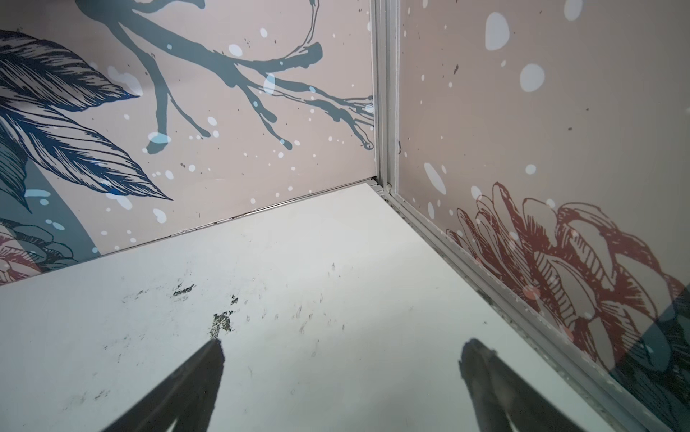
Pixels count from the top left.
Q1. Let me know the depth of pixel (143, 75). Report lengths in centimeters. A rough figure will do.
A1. 36

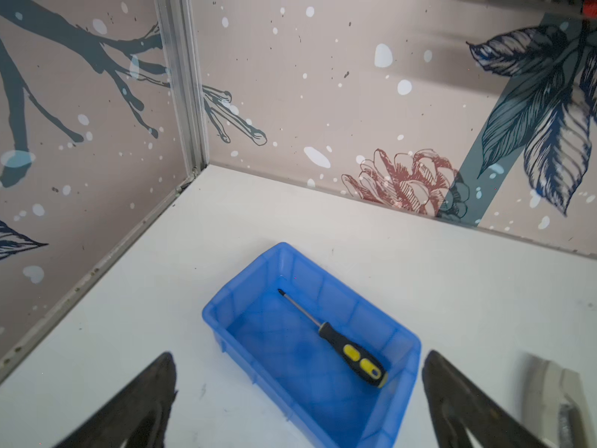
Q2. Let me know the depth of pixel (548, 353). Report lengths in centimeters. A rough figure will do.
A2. 34

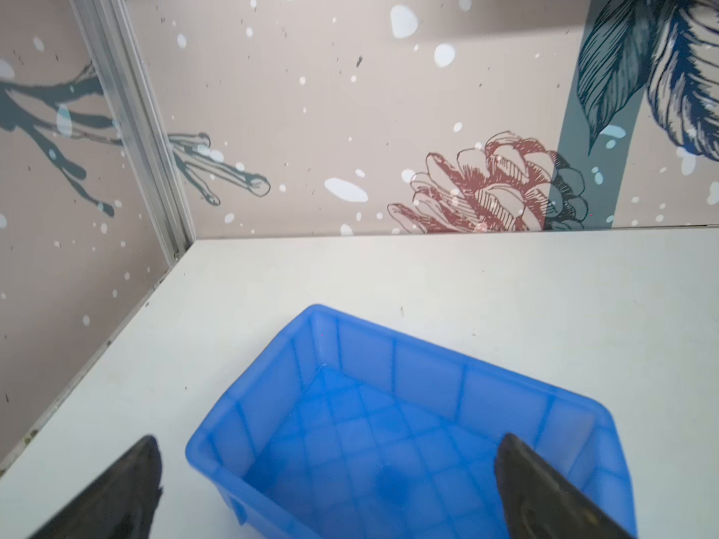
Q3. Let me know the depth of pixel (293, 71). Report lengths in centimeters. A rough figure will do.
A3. 41

